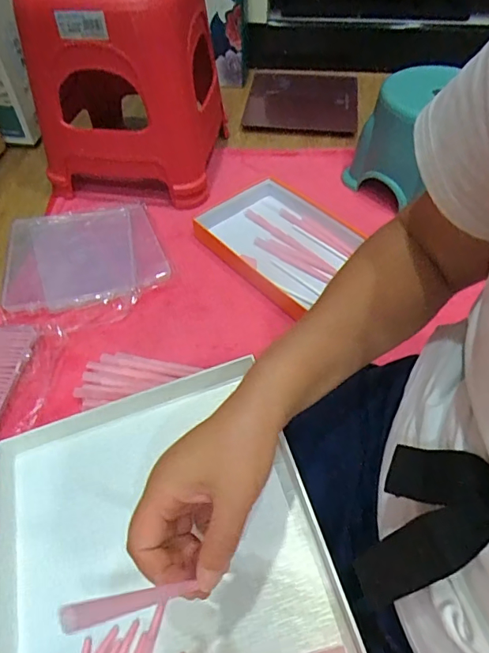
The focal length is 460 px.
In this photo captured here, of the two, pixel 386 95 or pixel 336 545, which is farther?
pixel 386 95

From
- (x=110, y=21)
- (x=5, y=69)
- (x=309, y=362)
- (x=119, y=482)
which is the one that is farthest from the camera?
(x=5, y=69)

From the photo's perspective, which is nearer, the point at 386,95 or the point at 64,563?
the point at 64,563

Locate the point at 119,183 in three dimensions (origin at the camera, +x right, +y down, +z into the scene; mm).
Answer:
(-239, -276, 880)

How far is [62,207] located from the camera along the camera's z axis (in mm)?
886

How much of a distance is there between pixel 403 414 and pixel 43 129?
2.442 ft

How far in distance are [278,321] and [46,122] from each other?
1.707 feet

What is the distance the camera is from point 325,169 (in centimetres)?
94.1

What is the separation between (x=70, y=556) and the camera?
0.381 metres

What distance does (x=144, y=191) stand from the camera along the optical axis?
0.894m

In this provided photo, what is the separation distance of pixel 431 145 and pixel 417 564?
0.845 ft

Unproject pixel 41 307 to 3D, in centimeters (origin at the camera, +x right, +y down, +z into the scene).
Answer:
(-31.3, -2.9, 70.8)

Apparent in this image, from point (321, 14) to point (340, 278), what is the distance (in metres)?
1.054

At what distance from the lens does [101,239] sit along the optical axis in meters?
0.791

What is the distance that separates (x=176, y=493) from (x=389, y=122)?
2.578 ft

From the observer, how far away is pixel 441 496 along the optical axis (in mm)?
253

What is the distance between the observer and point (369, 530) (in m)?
0.377

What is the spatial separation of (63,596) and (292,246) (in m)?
0.615

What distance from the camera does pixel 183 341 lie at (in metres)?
0.669

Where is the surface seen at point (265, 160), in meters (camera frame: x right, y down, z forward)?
(0.044, -0.356, 0.978)

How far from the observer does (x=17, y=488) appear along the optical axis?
1.344 feet

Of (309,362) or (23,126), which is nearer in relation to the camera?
(309,362)

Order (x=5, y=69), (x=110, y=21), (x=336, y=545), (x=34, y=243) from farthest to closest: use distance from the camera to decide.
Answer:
(x=5, y=69), (x=34, y=243), (x=110, y=21), (x=336, y=545)
